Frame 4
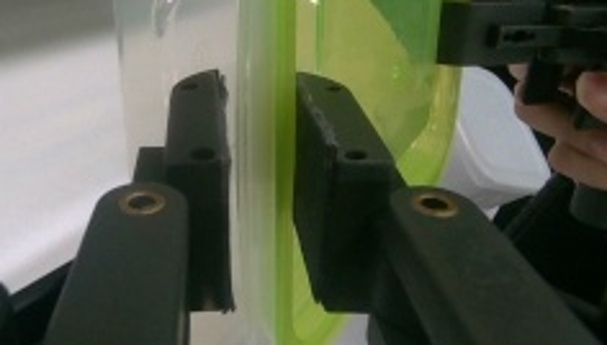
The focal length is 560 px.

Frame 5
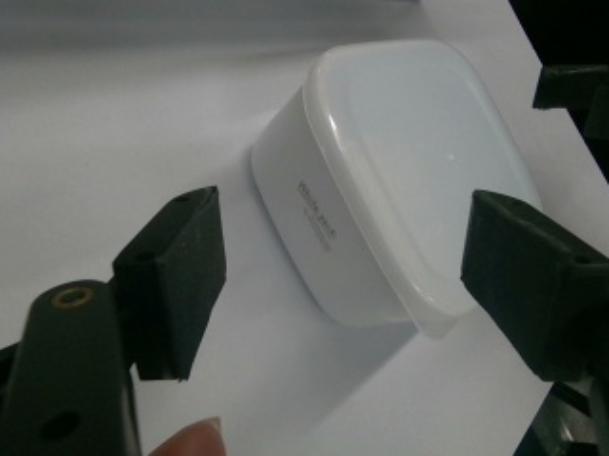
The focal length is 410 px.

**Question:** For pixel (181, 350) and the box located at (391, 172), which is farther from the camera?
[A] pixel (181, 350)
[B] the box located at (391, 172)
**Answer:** B

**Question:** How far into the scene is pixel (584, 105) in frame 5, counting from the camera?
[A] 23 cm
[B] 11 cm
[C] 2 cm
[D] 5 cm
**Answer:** A

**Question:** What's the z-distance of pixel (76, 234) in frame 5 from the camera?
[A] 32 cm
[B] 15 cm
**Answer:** B

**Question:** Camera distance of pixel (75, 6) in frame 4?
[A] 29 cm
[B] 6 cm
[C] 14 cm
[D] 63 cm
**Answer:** A

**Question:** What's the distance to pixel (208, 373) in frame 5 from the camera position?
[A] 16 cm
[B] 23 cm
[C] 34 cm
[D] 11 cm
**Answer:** A

